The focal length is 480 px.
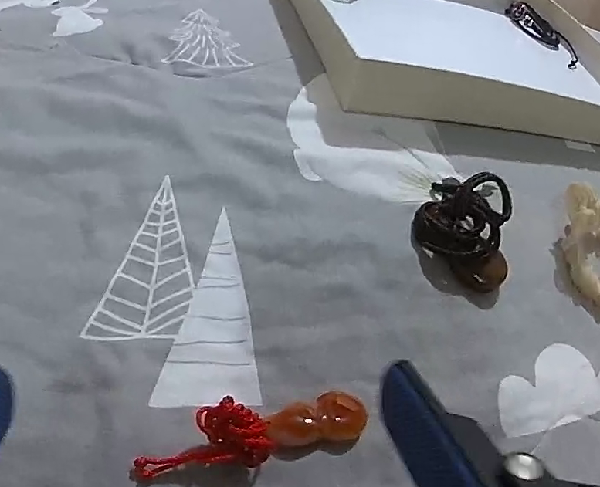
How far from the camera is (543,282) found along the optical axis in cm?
20.6

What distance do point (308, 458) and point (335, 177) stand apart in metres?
0.126

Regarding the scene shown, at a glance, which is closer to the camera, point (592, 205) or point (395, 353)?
point (395, 353)

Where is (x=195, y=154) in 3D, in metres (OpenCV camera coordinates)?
(-0.046, -0.040, 0.209)

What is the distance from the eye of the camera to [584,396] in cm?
17.1

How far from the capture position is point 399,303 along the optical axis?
181mm

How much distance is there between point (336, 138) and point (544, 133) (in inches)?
6.32

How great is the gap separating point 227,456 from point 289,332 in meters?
0.052

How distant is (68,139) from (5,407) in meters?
0.147

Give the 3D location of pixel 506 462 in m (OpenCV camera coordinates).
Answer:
(0.039, 0.038, 0.073)

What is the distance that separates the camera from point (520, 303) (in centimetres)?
19.4

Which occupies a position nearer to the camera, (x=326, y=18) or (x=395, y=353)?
(x=395, y=353)

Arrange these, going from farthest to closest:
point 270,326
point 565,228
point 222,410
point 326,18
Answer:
1. point 326,18
2. point 565,228
3. point 270,326
4. point 222,410

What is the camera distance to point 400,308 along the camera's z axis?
0.180 meters

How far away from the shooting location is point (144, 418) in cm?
13.3

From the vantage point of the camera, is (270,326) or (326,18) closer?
(270,326)

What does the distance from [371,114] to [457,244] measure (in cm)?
9.8

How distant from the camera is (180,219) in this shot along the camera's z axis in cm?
18.3

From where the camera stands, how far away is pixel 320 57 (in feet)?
0.933

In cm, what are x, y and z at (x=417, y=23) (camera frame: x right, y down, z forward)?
(10.6, -18.1, 36.4)

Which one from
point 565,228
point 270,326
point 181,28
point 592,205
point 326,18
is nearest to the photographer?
point 270,326

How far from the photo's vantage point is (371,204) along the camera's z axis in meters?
0.212

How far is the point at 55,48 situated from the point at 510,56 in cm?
36.3
